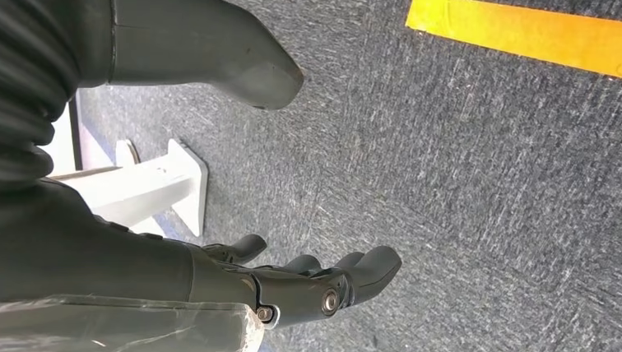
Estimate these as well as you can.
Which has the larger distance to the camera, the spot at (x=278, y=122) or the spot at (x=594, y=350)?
Farther: the spot at (x=278, y=122)
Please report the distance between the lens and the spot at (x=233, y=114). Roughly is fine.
Close to 1.16 m.
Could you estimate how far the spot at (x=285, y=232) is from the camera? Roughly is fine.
Depth: 1.07 m.
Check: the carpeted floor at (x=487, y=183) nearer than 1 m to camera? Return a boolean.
true
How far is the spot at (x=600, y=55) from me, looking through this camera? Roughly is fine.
It's roughly 0.50 m from the lens.
